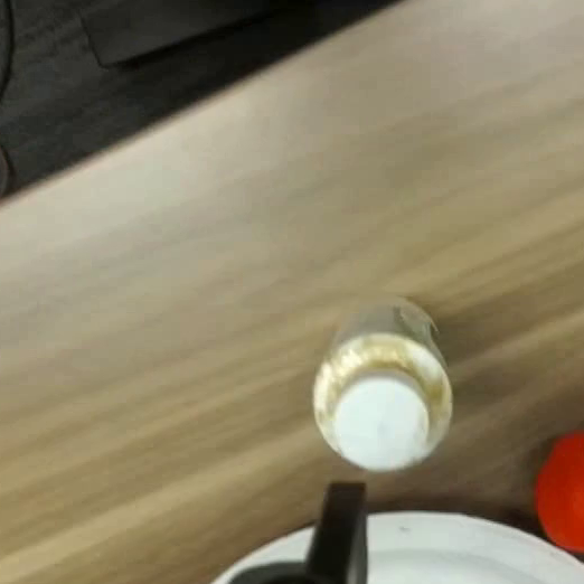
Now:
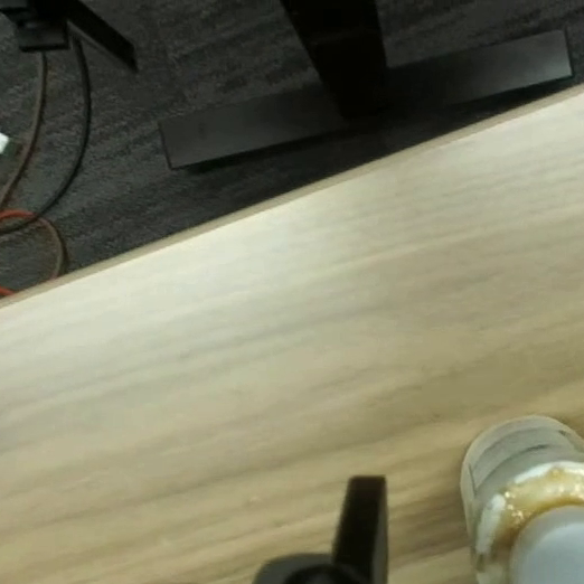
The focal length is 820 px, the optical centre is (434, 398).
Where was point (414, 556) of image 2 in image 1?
[301, 421]
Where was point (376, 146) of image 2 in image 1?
[307, 24]
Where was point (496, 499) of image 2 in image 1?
[326, 368]
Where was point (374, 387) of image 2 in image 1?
[252, 285]
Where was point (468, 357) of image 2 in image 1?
[327, 253]
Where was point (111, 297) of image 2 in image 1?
[22, 228]
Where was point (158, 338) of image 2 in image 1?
[67, 260]
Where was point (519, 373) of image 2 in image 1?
[371, 262]
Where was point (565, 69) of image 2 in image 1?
out of view
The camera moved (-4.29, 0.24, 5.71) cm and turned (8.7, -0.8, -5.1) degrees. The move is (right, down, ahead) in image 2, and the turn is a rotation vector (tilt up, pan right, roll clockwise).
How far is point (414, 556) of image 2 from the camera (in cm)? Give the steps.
In image 1: (301, 421)
Lens distortion: small
Without the rotation = (301, 421) rotated by (-8.7, 0.8, 5.1) degrees = (304, 535)
Shift in x = 304 - 414 = -110 px
Pixels from centre = 304 - 434 = -130 px
Depth = (focal length * move right - pixels from centre * move ahead) / shift = (820 * (-4.29) - (-130) * 5.71) / (-110) = (-3517.8 - (-742.3)) / (-110) = -2775.5 / (-110) = 25.2 cm
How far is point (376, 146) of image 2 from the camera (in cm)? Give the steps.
In image 1: (307, 24)
Lens distortion: small
Without the rotation = (307, 24) rotated by (-8.7, 0.8, 5.1) degrees = (352, 158)
Shift in x = 352 - 376 = -24 px
Pixels from centre = 352 - 434 = -82 px
Depth = (focal length * move right - pixels from centre * move ahead) / shift = (820 * (-4.29) - (-82) * 5.71) / (-24) = (-3517.8 - (-468.22)) / (-24) = -3049.58 / (-24) = 127.1 cm
